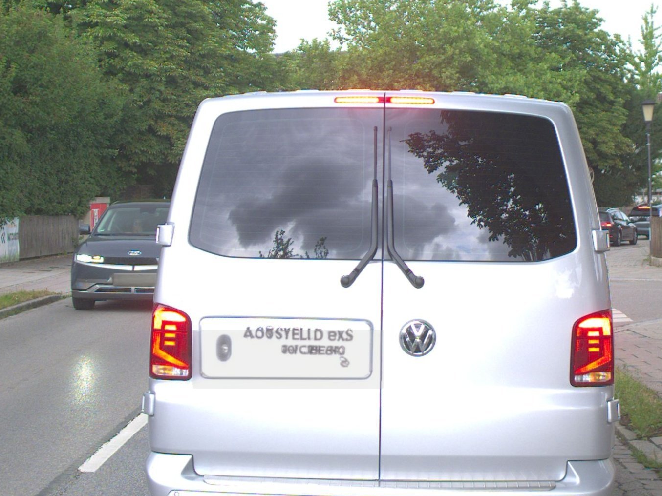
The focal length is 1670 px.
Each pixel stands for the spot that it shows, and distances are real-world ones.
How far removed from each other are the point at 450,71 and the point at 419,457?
2909 inches

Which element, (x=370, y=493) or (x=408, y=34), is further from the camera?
(x=408, y=34)

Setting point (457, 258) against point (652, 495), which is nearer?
point (457, 258)

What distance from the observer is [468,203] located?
612 cm

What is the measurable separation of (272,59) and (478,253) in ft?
144

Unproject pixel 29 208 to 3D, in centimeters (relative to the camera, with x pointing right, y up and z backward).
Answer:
(-671, 88, -3736)

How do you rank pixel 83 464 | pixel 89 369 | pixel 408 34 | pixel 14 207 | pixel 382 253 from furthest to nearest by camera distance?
1. pixel 408 34
2. pixel 14 207
3. pixel 89 369
4. pixel 83 464
5. pixel 382 253

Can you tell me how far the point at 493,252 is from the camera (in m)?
6.16

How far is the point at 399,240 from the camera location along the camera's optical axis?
20.6 feet

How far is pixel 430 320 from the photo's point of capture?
6.16 m

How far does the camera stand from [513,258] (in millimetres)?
6117

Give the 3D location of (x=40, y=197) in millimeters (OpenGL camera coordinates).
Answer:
(-6642, 1144, -38322)

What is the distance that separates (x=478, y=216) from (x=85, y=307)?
61.7ft

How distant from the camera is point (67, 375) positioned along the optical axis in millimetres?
14886

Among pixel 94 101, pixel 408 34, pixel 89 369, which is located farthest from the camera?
pixel 408 34

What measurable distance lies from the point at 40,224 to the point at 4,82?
5667 millimetres

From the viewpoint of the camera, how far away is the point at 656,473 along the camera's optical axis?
32.0ft

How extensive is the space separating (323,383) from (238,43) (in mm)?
43313

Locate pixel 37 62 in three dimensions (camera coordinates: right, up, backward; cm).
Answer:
(-618, 389, -3536)

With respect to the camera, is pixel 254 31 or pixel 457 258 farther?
pixel 254 31

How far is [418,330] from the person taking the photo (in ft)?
20.0

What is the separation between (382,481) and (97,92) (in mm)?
35843

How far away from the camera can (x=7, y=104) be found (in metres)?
35.0
